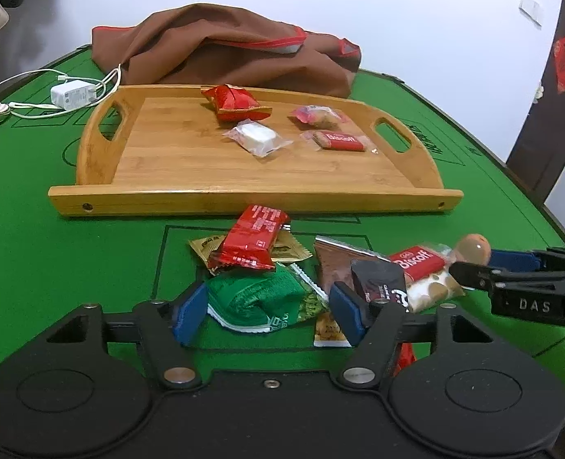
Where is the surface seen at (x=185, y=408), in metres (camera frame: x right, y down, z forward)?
(-0.019, 0.036, 0.050)

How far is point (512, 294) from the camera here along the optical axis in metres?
0.139

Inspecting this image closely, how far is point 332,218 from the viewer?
255 millimetres

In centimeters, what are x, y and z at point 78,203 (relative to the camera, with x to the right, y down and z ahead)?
(-14.6, -1.7, 18.3)

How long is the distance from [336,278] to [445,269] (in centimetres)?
9.8

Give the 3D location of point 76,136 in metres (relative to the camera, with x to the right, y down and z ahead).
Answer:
(-0.237, -0.104, 0.281)

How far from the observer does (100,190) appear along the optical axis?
0.603 feet

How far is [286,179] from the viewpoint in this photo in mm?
268

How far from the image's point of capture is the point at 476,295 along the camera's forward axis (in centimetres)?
21.7

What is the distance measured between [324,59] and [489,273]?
381mm

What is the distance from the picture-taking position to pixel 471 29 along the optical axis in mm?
747

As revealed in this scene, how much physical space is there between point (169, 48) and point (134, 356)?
0.374 meters

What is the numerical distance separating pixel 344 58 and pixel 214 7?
1.390ft

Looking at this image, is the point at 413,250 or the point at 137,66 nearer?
the point at 413,250

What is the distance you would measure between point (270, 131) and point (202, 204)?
123 millimetres

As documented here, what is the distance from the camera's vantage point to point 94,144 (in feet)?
0.708

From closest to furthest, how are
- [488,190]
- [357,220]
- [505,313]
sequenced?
[505,313] → [357,220] → [488,190]

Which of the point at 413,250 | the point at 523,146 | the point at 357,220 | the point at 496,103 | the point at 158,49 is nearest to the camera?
the point at 413,250

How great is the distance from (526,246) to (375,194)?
9.49 inches

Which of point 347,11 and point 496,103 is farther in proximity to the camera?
point 496,103

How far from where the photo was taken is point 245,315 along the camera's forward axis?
157 mm

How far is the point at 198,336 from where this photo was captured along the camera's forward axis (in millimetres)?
155

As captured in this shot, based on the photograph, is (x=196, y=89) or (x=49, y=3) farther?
(x=49, y=3)
